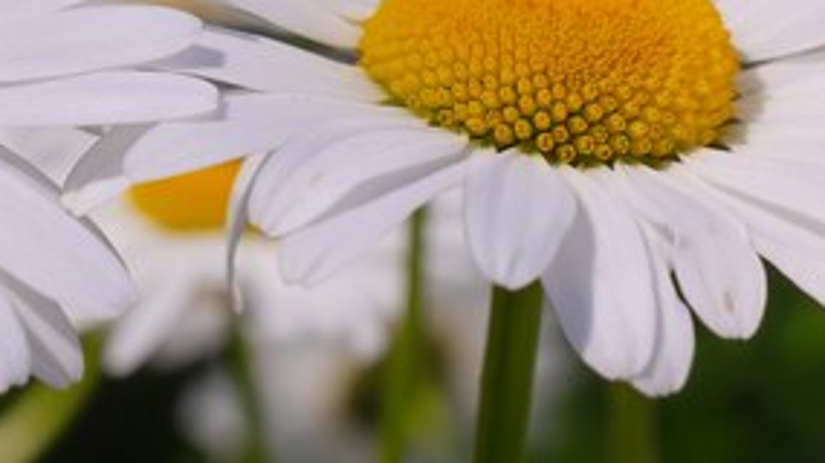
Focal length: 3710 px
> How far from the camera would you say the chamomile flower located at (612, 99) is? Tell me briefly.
Roughly 17.2 cm.
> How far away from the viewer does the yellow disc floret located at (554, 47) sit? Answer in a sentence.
I'd say 17.3 cm.
